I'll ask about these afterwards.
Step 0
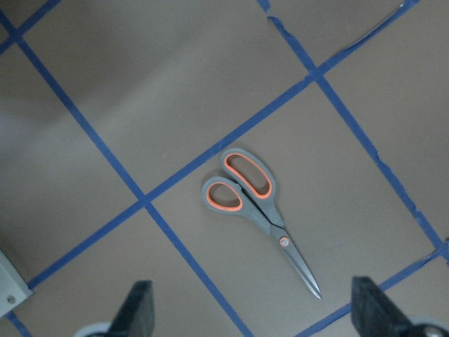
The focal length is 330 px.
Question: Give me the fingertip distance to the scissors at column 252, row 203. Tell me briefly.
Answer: Roughly 8.0 inches.

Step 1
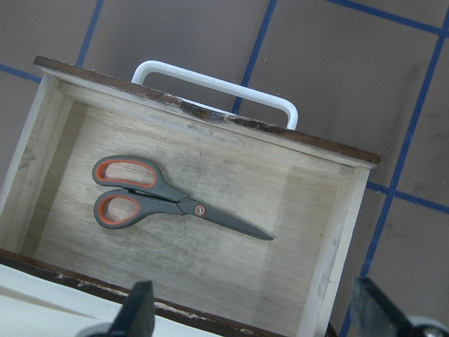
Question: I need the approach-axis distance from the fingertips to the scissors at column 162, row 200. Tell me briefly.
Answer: Close to 6.9 inches.

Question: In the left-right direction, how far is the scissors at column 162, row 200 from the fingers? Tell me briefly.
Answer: 3.1 inches to the left to line up with the scissors at column 162, row 200.

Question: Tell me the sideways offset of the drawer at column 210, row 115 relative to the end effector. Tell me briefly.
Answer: About 1.1 inches to the left.

